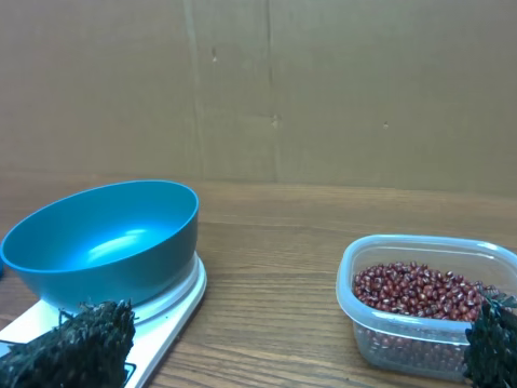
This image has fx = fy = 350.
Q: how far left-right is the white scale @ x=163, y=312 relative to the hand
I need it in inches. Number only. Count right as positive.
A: -5.2
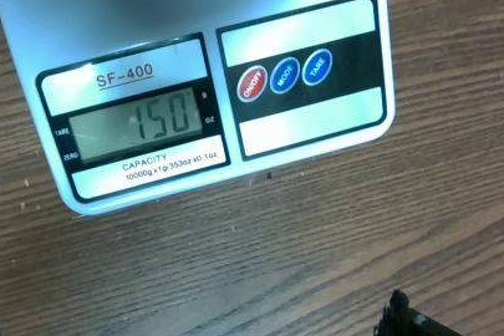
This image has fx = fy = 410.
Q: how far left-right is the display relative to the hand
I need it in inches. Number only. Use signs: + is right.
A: -0.6
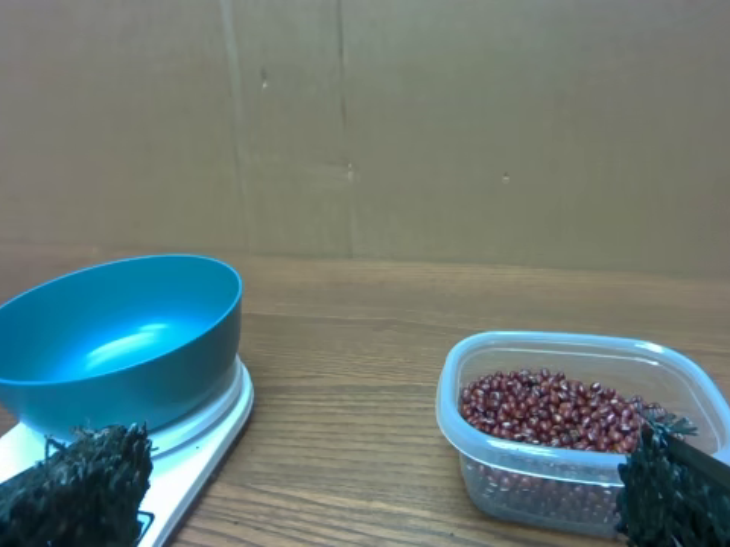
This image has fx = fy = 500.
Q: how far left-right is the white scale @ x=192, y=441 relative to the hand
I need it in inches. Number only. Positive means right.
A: -5.2
